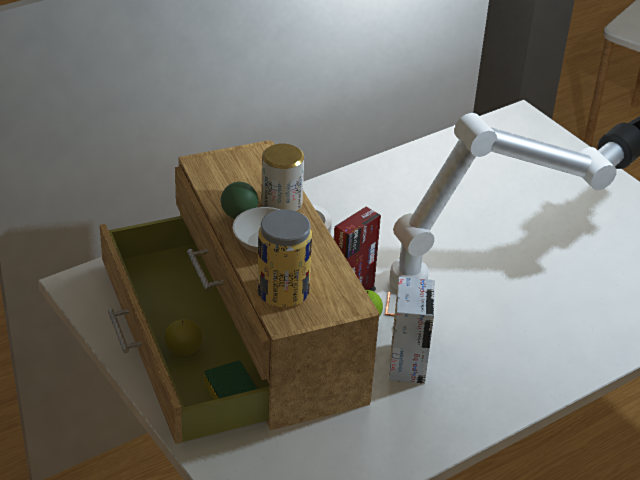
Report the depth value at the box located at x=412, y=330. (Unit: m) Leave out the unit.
2.20
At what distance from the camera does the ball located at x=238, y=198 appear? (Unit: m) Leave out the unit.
2.24
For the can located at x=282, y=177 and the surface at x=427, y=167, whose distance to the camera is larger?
surface at x=427, y=167
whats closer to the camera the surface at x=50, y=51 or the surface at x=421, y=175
surface at x=50, y=51
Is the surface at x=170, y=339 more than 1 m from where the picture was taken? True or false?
true
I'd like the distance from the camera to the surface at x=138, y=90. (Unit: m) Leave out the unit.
2.56
